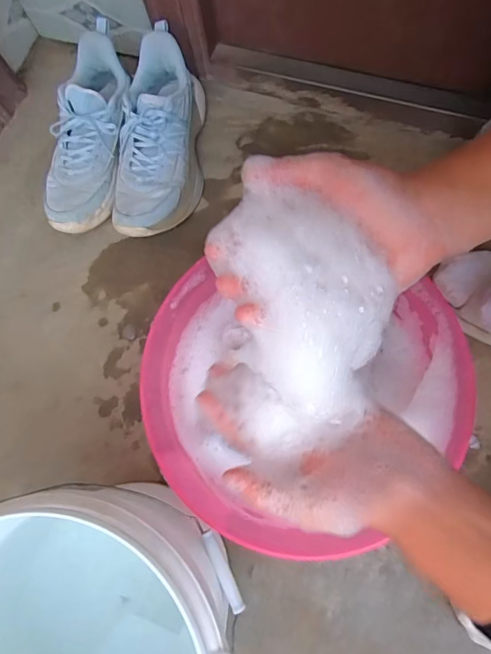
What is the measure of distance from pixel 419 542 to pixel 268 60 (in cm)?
64.6

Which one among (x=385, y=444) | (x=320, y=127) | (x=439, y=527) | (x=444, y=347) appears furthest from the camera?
(x=320, y=127)

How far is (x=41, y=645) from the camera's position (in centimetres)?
44.3

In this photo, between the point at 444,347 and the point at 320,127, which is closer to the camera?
the point at 444,347

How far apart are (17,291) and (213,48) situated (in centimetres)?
47.5

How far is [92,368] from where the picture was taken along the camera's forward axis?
0.588 m

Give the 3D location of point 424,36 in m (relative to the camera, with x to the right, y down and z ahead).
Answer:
(0.230, -0.375, 0.528)

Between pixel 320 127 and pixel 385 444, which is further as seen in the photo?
pixel 320 127

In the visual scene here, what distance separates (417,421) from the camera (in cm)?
43.8

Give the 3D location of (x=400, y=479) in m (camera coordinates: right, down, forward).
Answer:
(0.092, 0.090, 0.251)

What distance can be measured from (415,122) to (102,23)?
1.519ft

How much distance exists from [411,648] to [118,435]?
1.412 feet

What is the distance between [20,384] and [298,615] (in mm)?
468

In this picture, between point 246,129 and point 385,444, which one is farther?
point 246,129

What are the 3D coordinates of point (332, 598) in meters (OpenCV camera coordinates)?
(0.104, 0.328, 0.515)

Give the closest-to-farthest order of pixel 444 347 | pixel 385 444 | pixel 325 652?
pixel 385 444 → pixel 444 347 → pixel 325 652

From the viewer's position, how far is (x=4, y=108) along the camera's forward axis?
66.4cm

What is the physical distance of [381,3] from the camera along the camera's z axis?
50.0 cm

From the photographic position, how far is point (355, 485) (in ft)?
0.822

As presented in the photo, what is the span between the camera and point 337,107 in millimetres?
626

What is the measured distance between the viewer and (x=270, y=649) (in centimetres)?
49.8

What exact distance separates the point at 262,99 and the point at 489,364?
20.26 inches

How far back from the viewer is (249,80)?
637 millimetres
